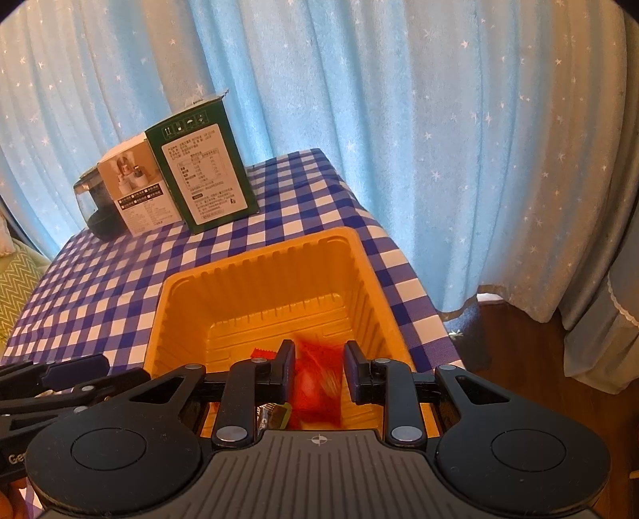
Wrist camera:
[request] Tell me how far into the scene the spot at (475, 338) sits, measured from the camera.
A: 218.3 cm
B: 104.7 cm
C: 50.2 cm
D: 24.1 cm
[reply] B: 104.7 cm
[request] distance from the spot at (369, 321) to the spot at (435, 135)?
A: 121.2 cm
B: 61.1 cm
[reply] B: 61.1 cm
[request] Which would the camera see as farther away: the spot at (206, 102) or the spot at (539, 335)?
A: the spot at (206, 102)
B: the spot at (539, 335)
[reply] B: the spot at (539, 335)
[request] Tell me how far into the scene the spot at (456, 127) sits, measured from the camera.
A: 12.2 cm
B: 35.5 cm
C: 60.7 cm
D: 20.8 cm
[reply] C: 60.7 cm
[request] Less than 10 cm between the lens and the spot at (369, 321)?
A: Yes
B: No
[reply] B: No
[request] Report the depth value at the spot at (435, 135).
A: 92.4 cm
B: 133.1 cm
C: 64.2 cm
D: 191.7 cm
[reply] C: 64.2 cm
[request] Could you estimate how far the spot at (480, 272) is from the camera?
A: 98.7 cm
B: 149.6 cm
[reply] A: 98.7 cm
[request] how far away is the spot at (456, 127) from the spot at (206, 102)
A: 56.7 cm
B: 34.7 cm
C: 92.5 cm
D: 21.3 cm
[reply] A: 56.7 cm
